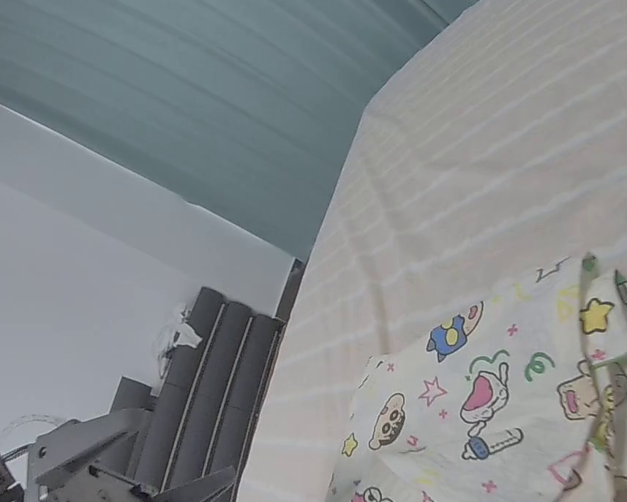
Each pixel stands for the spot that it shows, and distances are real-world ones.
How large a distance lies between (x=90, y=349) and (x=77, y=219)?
2.304 feet

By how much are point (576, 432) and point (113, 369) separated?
2.252 meters

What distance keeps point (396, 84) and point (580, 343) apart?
118.4 centimetres

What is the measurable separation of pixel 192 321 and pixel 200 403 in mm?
461

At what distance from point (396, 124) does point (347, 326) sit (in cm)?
56.8

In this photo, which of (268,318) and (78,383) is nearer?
(78,383)

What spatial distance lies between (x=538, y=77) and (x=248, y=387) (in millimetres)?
2004

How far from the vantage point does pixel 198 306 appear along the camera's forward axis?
220.5cm

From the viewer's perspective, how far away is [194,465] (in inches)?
68.59

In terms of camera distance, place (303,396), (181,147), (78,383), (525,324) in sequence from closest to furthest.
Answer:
1. (525,324)
2. (303,396)
3. (78,383)
4. (181,147)

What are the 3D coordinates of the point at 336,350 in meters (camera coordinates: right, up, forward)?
(0.031, -0.143, 0.544)

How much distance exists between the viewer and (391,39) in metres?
1.452

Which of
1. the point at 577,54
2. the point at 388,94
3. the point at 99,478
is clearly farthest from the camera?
the point at 388,94

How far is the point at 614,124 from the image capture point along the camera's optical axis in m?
0.292

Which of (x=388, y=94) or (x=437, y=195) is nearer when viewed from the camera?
(x=437, y=195)

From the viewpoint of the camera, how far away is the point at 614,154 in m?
0.272

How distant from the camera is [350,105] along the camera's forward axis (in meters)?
1.758

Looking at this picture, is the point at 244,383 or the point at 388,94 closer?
the point at 388,94

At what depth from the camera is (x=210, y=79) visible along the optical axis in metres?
1.810

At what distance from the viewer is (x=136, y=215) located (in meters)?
2.243

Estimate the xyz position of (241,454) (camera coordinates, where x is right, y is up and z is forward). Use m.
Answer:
(-0.435, -1.050, 1.864)

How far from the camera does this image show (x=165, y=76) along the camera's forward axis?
6.003ft

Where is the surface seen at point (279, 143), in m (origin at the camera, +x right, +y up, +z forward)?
(-0.181, 0.550, 2.034)
